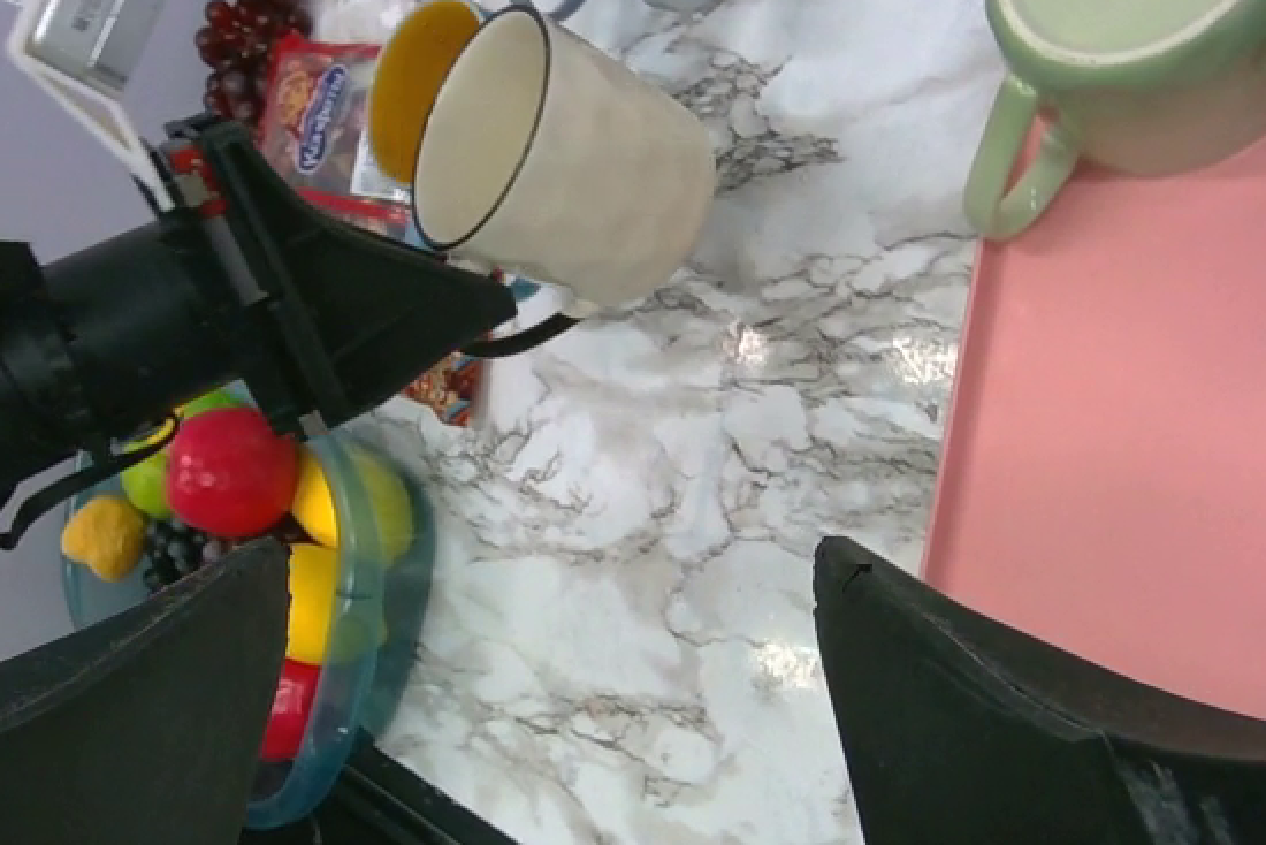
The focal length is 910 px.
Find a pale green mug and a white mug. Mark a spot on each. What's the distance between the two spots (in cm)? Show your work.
Pale green mug: pixel (1149, 8), depth ≈ 24.0 cm
White mug: pixel (562, 171), depth ≈ 29.6 cm
Gap in the image plane ≈ 16.2 cm
Depth gap = 29.6 − 24.0 = 5.6 cm
Total distance = √(gap in the image plane² + depth gap²) = √(16.2² + 5.6²) = 17.1 cm
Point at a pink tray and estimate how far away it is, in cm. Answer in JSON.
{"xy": [1124, 509], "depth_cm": 31.7}
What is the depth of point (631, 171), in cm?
31.2
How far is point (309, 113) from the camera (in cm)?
56.6
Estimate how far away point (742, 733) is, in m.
0.414
